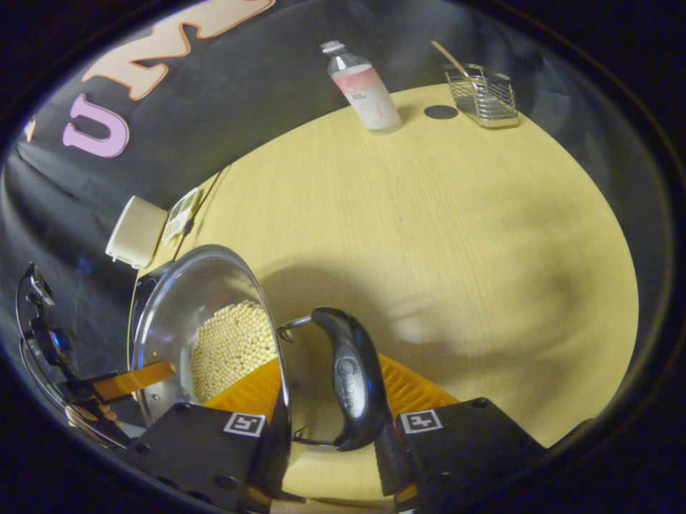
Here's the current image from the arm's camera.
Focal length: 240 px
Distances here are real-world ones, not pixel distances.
Query: distance pixel x=301, y=161 and pixel x=317, y=300
Result: roughly 27.6cm
Query: what's the real distance pixel x=226, y=165 to pixel x=374, y=392
Result: roughly 63.9cm
Query: How far away does pixel x=301, y=161 sit from the point where this was shot?
Result: roughly 36.6cm
Query: I want to know how far pixel x=226, y=165 is from the camera.
Result: roughly 51.2cm
Query: Give me the range from the camera to pixel x=261, y=279.
Result: roughly 29.4cm
Query: Find the depth of pixel x=374, y=392.
Result: roughly 8.0cm
